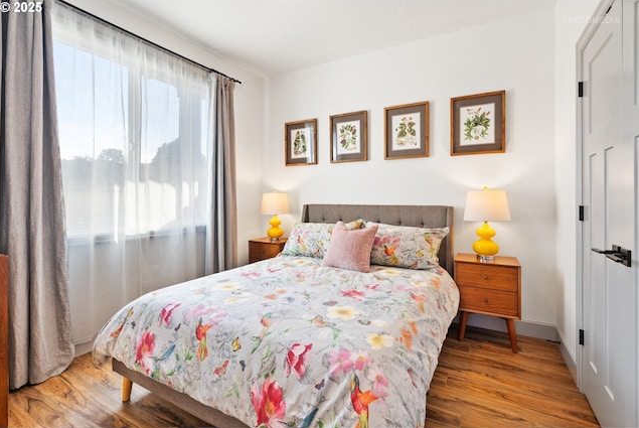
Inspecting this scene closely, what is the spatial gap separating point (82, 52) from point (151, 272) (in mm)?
1825

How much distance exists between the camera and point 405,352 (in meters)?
1.25

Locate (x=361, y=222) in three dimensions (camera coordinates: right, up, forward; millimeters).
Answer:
(406, -77, 2940)

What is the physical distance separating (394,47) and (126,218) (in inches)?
121

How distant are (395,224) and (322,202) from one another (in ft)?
3.11

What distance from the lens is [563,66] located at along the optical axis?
7.67ft

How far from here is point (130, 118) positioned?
2577 mm

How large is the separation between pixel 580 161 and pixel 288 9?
2.42m

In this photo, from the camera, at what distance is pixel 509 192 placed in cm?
273

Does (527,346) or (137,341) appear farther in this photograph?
(527,346)

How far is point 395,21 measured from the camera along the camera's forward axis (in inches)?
108

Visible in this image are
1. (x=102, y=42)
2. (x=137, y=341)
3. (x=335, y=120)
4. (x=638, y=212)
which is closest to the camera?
(x=638, y=212)

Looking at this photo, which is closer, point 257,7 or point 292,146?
point 257,7

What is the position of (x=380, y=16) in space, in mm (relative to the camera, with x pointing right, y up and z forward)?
(536, 1723, 2676)

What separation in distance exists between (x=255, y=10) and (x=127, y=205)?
196 centimetres

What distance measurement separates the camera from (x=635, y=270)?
49.3 inches

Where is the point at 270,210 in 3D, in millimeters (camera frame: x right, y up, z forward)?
(-571, 35, 3538)

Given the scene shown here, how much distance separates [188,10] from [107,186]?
63.3 inches

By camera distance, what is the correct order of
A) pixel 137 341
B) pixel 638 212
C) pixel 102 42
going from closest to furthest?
pixel 638 212, pixel 137 341, pixel 102 42

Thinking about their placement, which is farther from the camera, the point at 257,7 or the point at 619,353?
the point at 257,7

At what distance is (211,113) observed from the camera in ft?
10.7

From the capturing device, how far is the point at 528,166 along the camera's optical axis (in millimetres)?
2660

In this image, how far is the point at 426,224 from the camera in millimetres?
2943
